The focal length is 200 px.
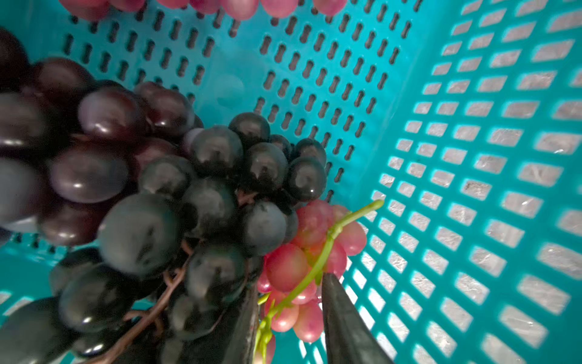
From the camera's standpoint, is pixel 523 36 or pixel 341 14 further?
pixel 341 14

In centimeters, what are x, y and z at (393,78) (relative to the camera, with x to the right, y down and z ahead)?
(6.4, -5.6, 12.7)

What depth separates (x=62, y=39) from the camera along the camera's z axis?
0.103 metres

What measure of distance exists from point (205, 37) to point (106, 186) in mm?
87

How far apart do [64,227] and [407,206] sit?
0.140m

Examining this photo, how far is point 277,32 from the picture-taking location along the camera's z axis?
11.4 cm

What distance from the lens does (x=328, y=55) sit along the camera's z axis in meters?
0.123

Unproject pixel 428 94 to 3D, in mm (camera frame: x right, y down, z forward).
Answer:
(78, -42, 115)

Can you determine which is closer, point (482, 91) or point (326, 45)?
point (482, 91)

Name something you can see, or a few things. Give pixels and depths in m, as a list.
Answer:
- teal basket [473,157]: 0.087 m

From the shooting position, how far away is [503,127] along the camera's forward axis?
0.081 metres

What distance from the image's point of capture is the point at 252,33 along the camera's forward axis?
0.113m

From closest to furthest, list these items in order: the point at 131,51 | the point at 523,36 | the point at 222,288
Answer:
the point at 222,288, the point at 523,36, the point at 131,51

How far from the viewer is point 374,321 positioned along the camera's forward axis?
10.2 centimetres

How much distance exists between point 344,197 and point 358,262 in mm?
38

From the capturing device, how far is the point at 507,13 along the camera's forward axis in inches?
3.62

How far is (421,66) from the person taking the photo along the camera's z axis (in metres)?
0.124

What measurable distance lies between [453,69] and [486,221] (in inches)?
2.98
